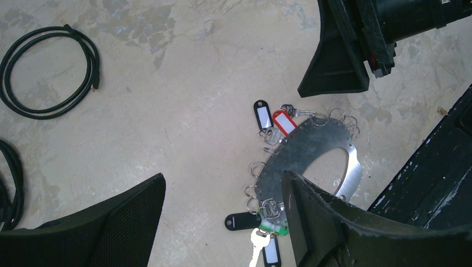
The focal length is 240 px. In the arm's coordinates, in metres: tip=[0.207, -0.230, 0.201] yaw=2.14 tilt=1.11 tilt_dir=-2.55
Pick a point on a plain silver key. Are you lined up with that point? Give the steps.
Plain silver key: pixel (261, 240)
Where the gripper would land, going straight down: (238, 188)
Gap right in the image ≈ 0.031 m
Gap up in the image ≈ -0.067 m
Image right, in the arm's axes = (cos(yaw), sin(yaw)) = (cos(2.14), sin(2.14)) = (-0.539, 0.842)
Image up, in the arm's axes = (-sin(yaw), cos(yaw)) = (-0.842, -0.539)
Move = gap right × image right + gap up × image up = 0.031 × (-0.539, 0.842) + (-0.067) × (-0.842, -0.539) = (0.040, 0.062) m
Goal = tip + move = (0.207, -0.230) + (0.040, 0.062) = (0.247, -0.168) m
Length of the move = √(0.040² + 0.062²) = 0.074 m
Lined up (within 0.02 m)? 0.074 ≥ 0.02, so no
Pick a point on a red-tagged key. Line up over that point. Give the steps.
Red-tagged key: pixel (284, 122)
Where the gripper would land, going straight down: (238, 188)
Gap right in the image ≈ 0.066 m
Gap up in the image ≈ 0.093 m
Image right, in the arm's axes = (cos(yaw), sin(yaw)) = (cos(2.14), sin(2.14)) = (-0.539, 0.842)
Image up, in the arm's axes = (-sin(yaw), cos(yaw)) = (-0.842, -0.539)
Move = gap right × image right + gap up × image up = 0.066 × (-0.539, 0.842) + 0.093 × (-0.842, -0.539) = (-0.114, 0.005) m
Goal = tip + move = (0.207, -0.230) + (-0.114, 0.005) = (0.093, -0.225) m
Length of the move = √((-0.114)² + 0.005²) = 0.114 m
Lined up already (within 0.02 m)? 0.114 ≥ 0.02, so no
